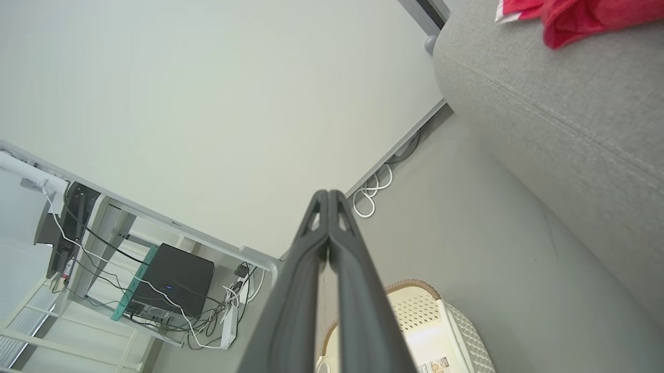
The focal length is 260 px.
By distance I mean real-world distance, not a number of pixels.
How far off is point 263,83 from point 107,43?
37.9 cm

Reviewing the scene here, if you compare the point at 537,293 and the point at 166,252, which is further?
the point at 166,252

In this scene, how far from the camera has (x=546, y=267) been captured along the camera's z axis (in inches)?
16.41

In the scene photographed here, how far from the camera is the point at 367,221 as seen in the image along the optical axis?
86.9cm

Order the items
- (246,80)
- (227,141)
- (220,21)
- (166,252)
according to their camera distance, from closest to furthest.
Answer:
(220,21)
(246,80)
(227,141)
(166,252)

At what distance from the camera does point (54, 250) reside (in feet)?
3.177

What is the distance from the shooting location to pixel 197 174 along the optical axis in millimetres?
815

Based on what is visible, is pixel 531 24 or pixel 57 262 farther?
pixel 57 262

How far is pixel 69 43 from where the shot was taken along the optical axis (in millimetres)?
572

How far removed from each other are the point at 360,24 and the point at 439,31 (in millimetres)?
212

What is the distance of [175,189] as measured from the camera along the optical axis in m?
0.837

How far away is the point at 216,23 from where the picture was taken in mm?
588

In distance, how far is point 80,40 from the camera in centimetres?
57.2

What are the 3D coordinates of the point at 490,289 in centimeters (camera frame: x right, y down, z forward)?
(30.6, 20.0, 46.8)

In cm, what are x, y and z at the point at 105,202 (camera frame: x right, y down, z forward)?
(-83.3, 6.9, 90.8)

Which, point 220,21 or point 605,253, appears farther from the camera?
point 220,21

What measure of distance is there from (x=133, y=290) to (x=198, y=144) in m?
1.318

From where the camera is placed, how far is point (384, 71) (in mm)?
689

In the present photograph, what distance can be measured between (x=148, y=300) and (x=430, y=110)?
6.206 feet

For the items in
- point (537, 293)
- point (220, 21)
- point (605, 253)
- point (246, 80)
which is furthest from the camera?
point (246, 80)

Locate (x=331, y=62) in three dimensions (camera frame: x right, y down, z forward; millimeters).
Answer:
(5, -322, 663)

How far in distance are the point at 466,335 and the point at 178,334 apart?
7.066 feet

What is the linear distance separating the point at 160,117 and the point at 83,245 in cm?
73.5
